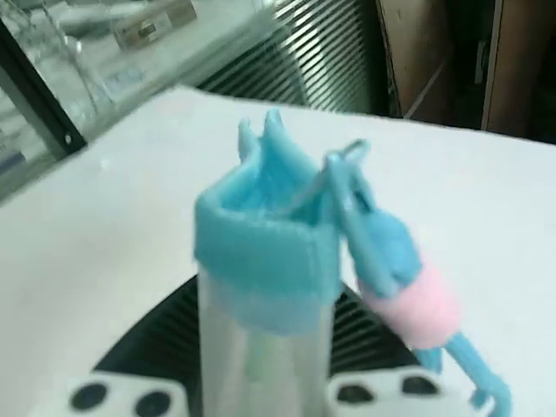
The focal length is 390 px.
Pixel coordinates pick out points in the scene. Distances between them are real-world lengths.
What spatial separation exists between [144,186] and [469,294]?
26.3 cm

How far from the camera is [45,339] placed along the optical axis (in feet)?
0.899

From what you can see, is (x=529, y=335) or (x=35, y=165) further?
(x=35, y=165)

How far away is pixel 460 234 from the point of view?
0.246 meters

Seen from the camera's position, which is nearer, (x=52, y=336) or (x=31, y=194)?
(x=52, y=336)

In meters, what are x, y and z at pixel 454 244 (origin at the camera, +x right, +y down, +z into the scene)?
(0.110, 0.023, 0.243)

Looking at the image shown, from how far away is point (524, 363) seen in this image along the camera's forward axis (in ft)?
0.657

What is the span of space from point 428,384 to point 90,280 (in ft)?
0.908

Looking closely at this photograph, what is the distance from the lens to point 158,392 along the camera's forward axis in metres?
0.075

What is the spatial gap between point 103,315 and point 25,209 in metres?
0.148

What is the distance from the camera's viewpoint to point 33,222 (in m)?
0.343

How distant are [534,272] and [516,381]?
0.210ft

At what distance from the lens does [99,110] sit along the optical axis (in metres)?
0.608

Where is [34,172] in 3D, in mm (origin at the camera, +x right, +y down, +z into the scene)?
(-342, -51, 564)

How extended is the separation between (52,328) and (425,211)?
26.7 centimetres

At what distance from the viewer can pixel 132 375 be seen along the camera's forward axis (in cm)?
7.9

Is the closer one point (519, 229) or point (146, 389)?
point (146, 389)

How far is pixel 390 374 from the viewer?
0.076 metres

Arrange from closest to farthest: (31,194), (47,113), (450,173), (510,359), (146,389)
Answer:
(146,389)
(510,359)
(450,173)
(31,194)
(47,113)

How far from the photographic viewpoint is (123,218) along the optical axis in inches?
12.79

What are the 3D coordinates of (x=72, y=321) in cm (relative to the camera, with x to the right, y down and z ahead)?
(-14.3, 7.9, 27.8)

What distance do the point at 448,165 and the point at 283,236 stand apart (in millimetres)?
245

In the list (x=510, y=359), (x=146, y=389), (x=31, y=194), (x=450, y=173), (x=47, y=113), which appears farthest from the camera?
(x=47, y=113)
